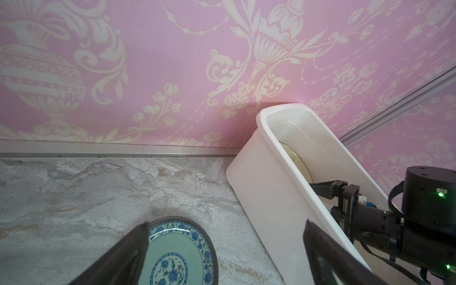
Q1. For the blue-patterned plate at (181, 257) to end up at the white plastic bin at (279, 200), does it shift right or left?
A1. right

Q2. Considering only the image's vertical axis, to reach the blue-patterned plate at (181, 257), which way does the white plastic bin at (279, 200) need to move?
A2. down

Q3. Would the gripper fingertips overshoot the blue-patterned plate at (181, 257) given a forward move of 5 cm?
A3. No.

